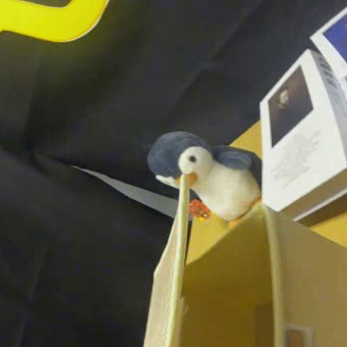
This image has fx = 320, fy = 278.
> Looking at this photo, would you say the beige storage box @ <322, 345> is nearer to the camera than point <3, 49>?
Yes.
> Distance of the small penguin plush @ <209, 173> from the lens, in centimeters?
The small penguin plush @ <209, 173> sits about 51.9 cm away.
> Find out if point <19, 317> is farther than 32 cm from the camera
Yes.
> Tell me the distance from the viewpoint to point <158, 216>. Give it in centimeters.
It's 124.7 cm away.
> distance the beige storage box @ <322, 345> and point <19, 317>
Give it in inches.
About 35.6 in, straight-line.
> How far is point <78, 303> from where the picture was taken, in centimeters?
It's 91.8 cm away.
